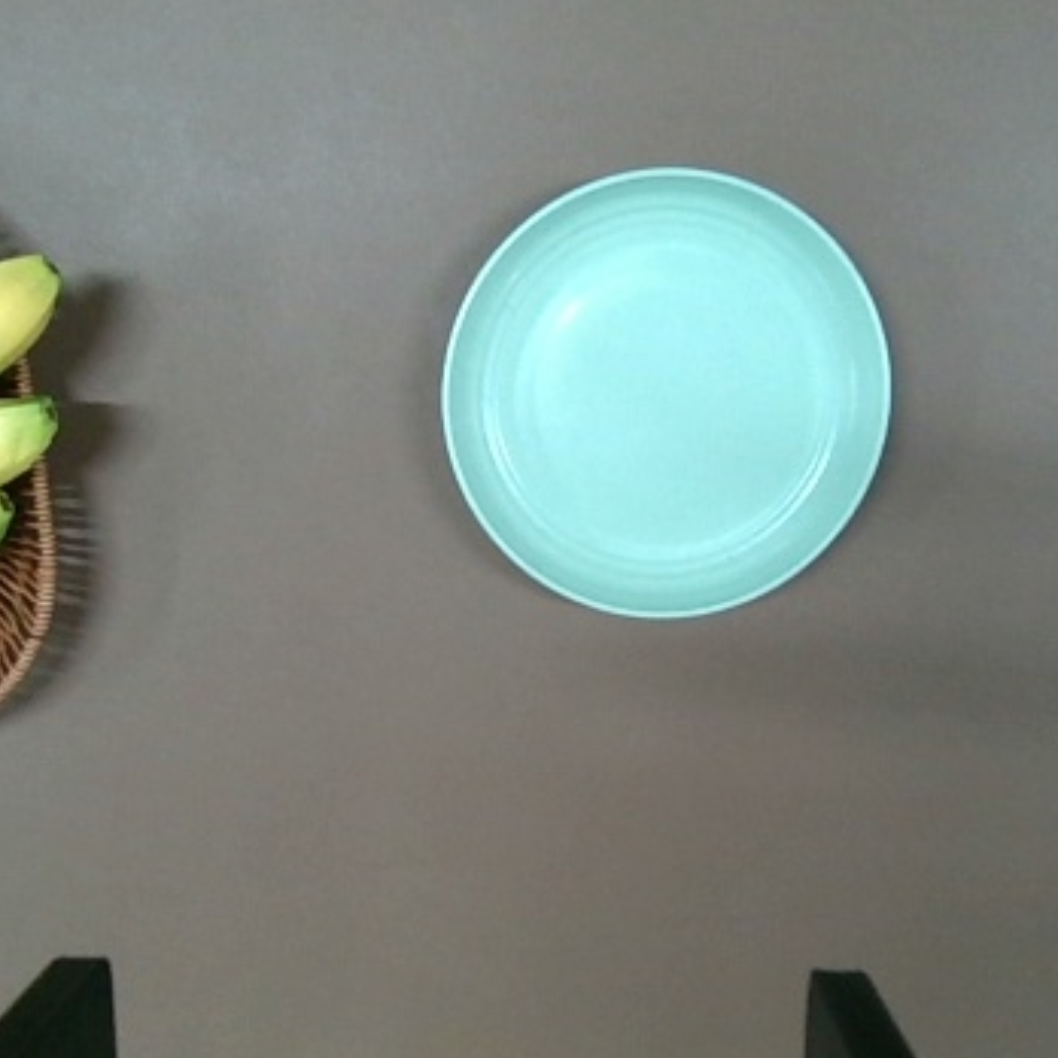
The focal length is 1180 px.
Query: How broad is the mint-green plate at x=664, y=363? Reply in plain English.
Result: Around 0.201m across.
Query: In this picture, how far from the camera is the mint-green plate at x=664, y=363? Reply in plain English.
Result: Estimated at 0.544m.
